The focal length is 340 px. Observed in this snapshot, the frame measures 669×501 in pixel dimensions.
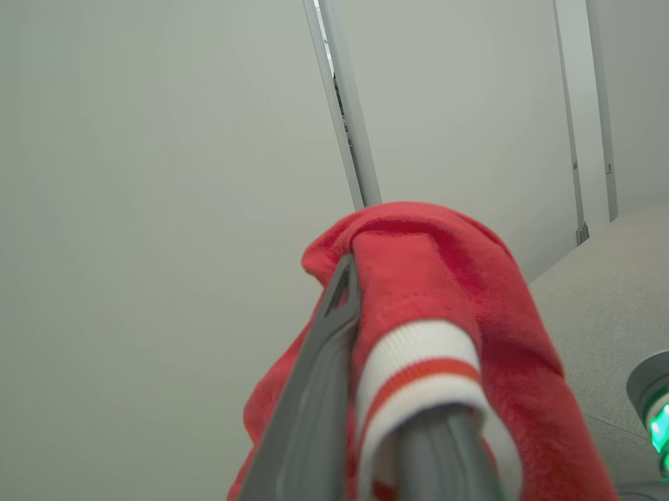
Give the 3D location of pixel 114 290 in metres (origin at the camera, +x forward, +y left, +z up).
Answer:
(0.522, 0.310, -0.057)

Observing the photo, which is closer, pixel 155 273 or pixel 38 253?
pixel 38 253

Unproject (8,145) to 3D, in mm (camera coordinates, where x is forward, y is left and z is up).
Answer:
(450, 404, 131)

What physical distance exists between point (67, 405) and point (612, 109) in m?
1.572

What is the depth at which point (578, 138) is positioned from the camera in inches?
46.08

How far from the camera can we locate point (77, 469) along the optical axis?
50.7 centimetres

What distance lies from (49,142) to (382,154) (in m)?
0.568

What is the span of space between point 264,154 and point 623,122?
46.93 inches

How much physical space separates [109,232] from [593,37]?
1.442 m

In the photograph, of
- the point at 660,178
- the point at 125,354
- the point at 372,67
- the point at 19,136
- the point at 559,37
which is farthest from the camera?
the point at 559,37

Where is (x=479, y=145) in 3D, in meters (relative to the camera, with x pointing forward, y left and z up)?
(0.942, -0.425, 0.307)

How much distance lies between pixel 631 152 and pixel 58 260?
59.83 inches

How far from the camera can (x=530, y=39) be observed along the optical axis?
104.1 cm

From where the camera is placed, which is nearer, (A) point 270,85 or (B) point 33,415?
(B) point 33,415

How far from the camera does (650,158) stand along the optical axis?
97.9cm

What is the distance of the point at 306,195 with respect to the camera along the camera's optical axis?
0.674m

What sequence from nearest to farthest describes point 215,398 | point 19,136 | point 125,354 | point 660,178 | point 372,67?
1. point 19,136
2. point 125,354
3. point 215,398
4. point 372,67
5. point 660,178

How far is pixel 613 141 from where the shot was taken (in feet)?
3.471

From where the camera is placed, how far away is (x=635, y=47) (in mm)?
898

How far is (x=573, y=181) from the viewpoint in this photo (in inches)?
50.38

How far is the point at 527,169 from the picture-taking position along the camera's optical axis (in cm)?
108.9

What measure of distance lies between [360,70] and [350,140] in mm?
148
